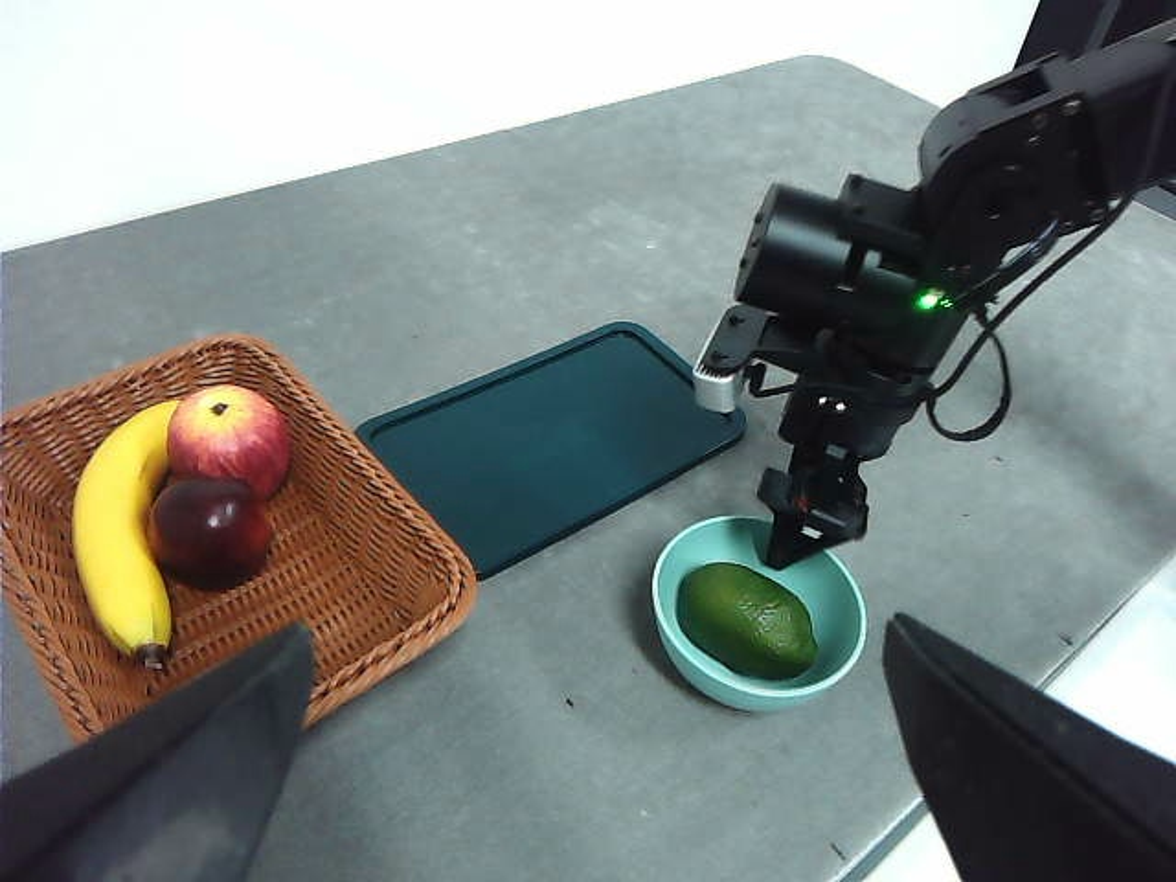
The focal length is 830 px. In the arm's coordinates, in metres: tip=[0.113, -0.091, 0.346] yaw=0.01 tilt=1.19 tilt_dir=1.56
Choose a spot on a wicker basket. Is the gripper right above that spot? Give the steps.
Wicker basket: pixel (364, 568)
Spot straight below the gripper: below the picture
Error right in the picture ≈ -0.130 m
Error up in the picture ≈ 0.255 m
Picture right, in the arm's axes = (cos(yaw), sin(yaw)) = (cos(0.01), sin(0.01)) = (1.000, 0.010)
Picture up, in the arm's axes = (-sin(yaw), cos(yaw)) = (-0.010, 1.000)
Move = error right × picture right + error up × picture up = -0.130 × (1.000, 0.010) + 0.255 × (-0.010, 1.000) = (-0.133, 0.254) m
New position = tip + move = (0.113, -0.091) + (-0.133, 0.254) = (-0.020, 0.163) m
Distance to move = √((-0.133)² + 0.254²) = 0.287 m
Lined up (within 0.02 m)? 0.287 ≥ 0.02, so no
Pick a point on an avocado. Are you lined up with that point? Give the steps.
Avocado: pixel (741, 616)
Spot straight below the gripper: below the picture
Error right in the picture ≈ 0.093 m
Error up in the picture ≈ 0.213 m
Picture right, in the arm's axes = (cos(yaw), sin(yaw)) = (cos(0.01), sin(0.01)) = (1.000, 0.010)
Picture up, in the arm's axes = (-sin(yaw), cos(yaw)) = (-0.010, 1.000)
Move = error right × picture right + error up × picture up = 0.093 × (1.000, 0.010) + 0.213 × (-0.010, 1.000) = (0.091, 0.214) m
New position = tip + move = (0.113, -0.091) + (0.091, 0.214) = (0.204, 0.123) m
Distance to move = √(0.091² + 0.214²) = 0.233 m
Lined up (within 0.02 m)? 0.233 ≥ 0.02, so no
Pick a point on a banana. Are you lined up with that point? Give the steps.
Banana: pixel (124, 587)
Spot straight below the gripper: below the picture
Error right in the picture ≈ -0.242 m
Error up in the picture ≈ 0.208 m
Picture right, in the arm's axes = (cos(yaw), sin(yaw)) = (cos(0.01), sin(0.01)) = (1.000, 0.010)
Picture up, in the arm's axes = (-sin(yaw), cos(yaw)) = (-0.010, 1.000)
Move = error right × picture right + error up × picture up = -0.242 × (1.000, 0.010) + 0.208 × (-0.010, 1.000) = (-0.244, 0.206) m
New position = tip + move = (0.113, -0.091) + (-0.244, 0.206) = (-0.131, 0.115) m
Distance to move = √((-0.244)² + 0.206²) = 0.319 m
Lined up (within 0.02 m)? 0.319 ≥ 0.02, so no
